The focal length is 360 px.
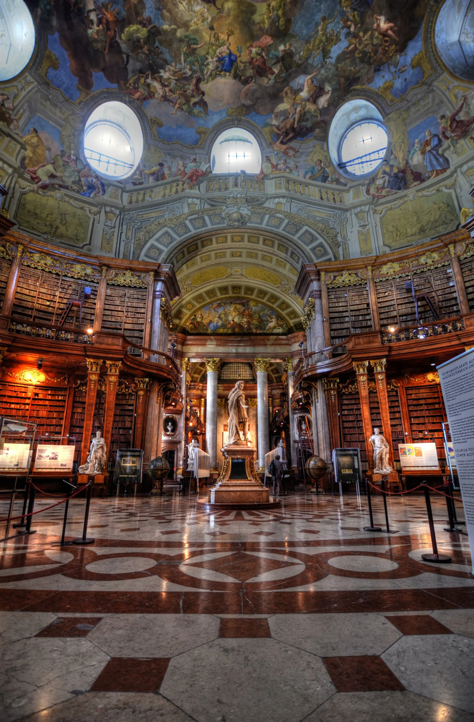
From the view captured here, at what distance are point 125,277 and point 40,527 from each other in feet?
42.4

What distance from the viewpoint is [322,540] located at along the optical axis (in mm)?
3977

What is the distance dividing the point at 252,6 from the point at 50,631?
2174cm

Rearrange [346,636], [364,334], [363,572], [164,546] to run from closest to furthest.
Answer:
1. [346,636]
2. [363,572]
3. [164,546]
4. [364,334]

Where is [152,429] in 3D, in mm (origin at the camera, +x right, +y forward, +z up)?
(-3434, 14852, -2774)

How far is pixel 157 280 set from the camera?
16578mm

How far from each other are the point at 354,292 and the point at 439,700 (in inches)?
636

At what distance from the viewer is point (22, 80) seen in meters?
14.0

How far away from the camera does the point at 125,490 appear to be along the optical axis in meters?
12.8

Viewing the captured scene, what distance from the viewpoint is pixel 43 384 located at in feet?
44.7

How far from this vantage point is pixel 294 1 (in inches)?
616

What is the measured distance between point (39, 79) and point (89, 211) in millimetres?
5017

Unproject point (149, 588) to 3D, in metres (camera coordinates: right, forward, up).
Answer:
(-0.56, 2.31, -1.44)

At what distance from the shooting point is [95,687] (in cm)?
121

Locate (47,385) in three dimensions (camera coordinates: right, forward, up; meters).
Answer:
(-7.14, 13.72, -0.91)

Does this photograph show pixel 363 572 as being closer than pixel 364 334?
Yes

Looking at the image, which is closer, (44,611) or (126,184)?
(44,611)

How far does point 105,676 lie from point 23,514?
500 cm

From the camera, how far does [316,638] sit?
1.60 metres

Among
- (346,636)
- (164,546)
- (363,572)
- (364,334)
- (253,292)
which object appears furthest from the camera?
(253,292)

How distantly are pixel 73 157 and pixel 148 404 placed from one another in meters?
11.4

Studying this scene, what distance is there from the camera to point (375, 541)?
12.7ft

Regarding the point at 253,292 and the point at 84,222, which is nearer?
the point at 84,222
